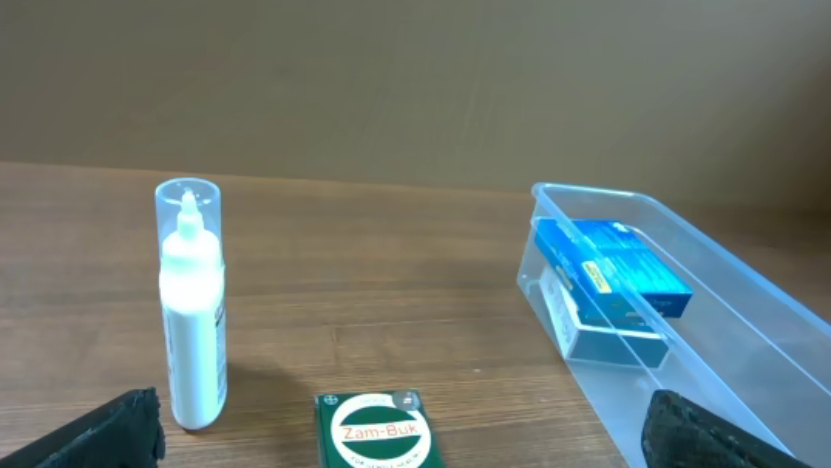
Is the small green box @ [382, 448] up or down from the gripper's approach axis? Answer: Move the gripper down.
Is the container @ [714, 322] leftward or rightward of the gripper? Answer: Right, I think.
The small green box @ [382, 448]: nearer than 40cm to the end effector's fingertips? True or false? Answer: true
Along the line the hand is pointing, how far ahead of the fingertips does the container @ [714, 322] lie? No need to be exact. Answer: 0.26m in the pointing direction.
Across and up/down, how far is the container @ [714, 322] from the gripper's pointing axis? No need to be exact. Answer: Move the gripper 0.25m to the right and 0.16m down.
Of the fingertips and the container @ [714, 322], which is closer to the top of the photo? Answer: The container @ [714, 322] is nearer the top of the photo than the fingertips.
